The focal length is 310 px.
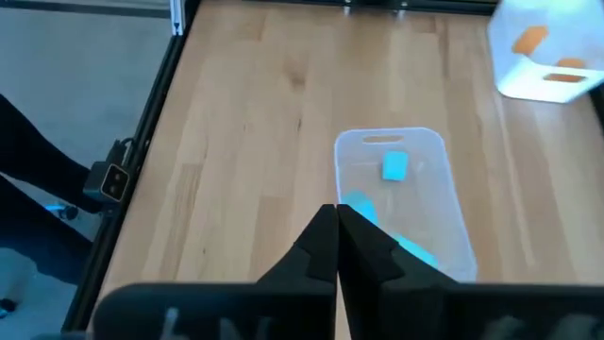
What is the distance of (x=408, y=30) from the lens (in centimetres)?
58.4

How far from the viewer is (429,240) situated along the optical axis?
0.417 m

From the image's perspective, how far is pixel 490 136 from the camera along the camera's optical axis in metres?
0.484

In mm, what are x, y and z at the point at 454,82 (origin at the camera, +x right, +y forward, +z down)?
(270, 530, -149)

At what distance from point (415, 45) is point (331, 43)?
0.157m

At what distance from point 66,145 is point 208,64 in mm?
1315

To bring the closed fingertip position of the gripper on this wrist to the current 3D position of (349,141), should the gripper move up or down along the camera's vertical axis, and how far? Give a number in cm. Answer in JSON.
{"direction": "up", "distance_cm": 5.5}

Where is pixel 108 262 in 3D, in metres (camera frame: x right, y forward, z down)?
(-0.263, 0.412, 0.129)

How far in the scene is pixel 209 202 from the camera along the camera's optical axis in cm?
44.3

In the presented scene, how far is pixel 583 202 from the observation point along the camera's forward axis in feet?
1.432

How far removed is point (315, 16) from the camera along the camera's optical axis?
1.978ft

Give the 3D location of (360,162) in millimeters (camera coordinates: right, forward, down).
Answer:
(91, 469, -7)

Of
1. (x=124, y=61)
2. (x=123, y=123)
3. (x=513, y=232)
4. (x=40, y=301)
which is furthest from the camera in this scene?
(x=124, y=61)

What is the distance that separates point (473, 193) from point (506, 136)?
12.2 centimetres

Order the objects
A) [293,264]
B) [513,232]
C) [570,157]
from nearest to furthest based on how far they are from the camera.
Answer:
[293,264], [513,232], [570,157]

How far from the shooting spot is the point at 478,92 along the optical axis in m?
0.522

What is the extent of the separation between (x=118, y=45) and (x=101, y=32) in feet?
0.555

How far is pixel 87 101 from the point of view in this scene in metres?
1.558

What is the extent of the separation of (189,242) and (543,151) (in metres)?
0.551

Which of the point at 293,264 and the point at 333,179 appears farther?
the point at 333,179

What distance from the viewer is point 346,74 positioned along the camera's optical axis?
0.541 m

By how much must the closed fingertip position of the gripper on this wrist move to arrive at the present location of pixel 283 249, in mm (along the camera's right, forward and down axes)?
(-34, 305, 93)

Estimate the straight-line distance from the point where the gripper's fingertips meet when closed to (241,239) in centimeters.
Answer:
33.4

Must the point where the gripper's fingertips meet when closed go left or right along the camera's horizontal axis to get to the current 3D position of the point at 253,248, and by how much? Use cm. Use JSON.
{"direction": "left", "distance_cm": 7.5}

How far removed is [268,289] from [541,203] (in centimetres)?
53.7

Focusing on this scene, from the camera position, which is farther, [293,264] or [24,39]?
[24,39]
